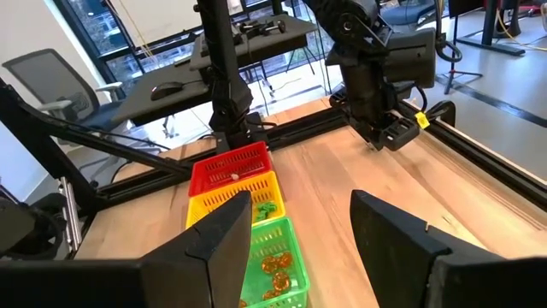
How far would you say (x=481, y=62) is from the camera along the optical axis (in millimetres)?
2576

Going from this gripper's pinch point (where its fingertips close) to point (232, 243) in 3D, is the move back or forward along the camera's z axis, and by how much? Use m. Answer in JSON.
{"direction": "back", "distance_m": 0.032}

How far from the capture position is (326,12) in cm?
36.8

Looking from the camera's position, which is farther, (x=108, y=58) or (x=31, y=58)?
(x=108, y=58)

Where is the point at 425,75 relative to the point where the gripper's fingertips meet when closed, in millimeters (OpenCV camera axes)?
(186, -123, 261)

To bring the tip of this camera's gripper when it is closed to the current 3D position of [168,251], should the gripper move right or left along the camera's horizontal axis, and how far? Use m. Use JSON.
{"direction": "left", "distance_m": 0.035}

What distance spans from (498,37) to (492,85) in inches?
39.78

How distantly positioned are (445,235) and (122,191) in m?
0.707

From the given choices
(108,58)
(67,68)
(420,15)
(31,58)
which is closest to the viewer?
(31,58)

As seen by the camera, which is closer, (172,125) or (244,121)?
(244,121)

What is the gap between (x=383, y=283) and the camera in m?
0.080

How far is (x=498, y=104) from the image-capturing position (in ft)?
6.529

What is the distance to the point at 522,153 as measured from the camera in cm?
157.4

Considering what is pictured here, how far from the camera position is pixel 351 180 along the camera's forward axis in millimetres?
492

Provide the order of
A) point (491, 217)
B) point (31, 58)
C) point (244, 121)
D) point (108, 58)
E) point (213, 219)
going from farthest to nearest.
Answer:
1. point (108, 58)
2. point (31, 58)
3. point (244, 121)
4. point (491, 217)
5. point (213, 219)

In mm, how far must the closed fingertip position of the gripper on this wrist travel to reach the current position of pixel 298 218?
355

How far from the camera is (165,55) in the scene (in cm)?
285.6

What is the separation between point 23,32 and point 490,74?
14.135ft

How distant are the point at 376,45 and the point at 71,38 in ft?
11.628

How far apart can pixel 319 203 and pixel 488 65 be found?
2867mm

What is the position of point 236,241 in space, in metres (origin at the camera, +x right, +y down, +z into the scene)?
(-0.012, 0.025, 0.080)

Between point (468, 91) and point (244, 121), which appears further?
point (468, 91)

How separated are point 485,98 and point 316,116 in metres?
2.079

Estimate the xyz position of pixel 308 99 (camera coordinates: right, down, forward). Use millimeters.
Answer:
(302, -541, 2779)

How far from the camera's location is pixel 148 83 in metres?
1.214

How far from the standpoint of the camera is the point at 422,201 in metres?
0.413

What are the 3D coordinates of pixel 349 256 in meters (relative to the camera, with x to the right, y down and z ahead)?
(0.095, 0.139, 0.373)
